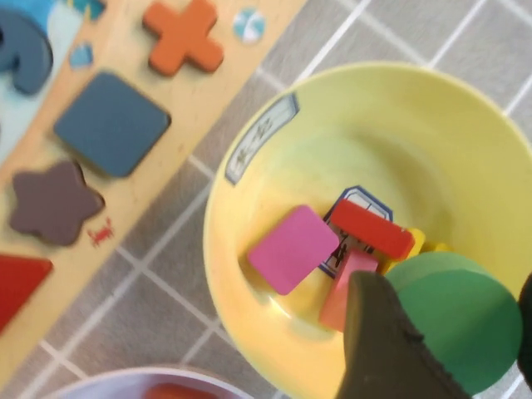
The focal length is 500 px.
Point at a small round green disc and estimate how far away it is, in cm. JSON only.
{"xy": [466, 313], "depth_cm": 11.4}
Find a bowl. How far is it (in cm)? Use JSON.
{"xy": [397, 139], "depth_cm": 21.1}
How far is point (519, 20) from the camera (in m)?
0.23
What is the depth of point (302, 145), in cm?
21.3
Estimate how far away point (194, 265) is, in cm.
21.0
